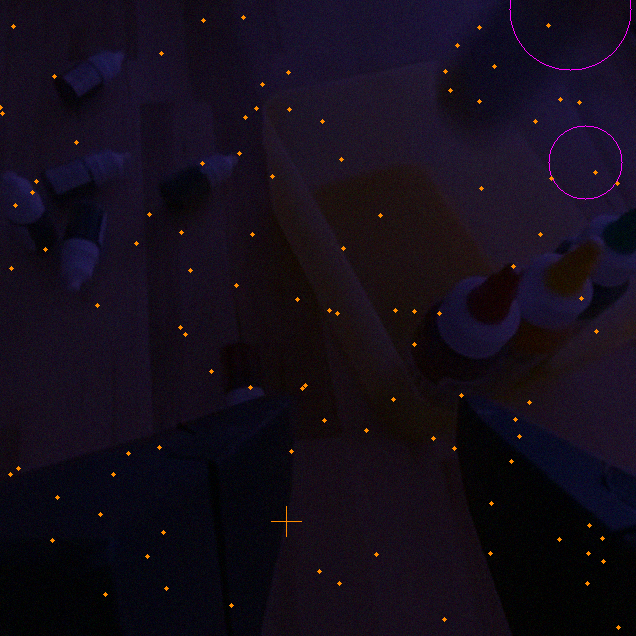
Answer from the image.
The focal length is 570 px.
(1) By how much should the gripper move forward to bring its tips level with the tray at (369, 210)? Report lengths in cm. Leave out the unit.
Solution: 25.0
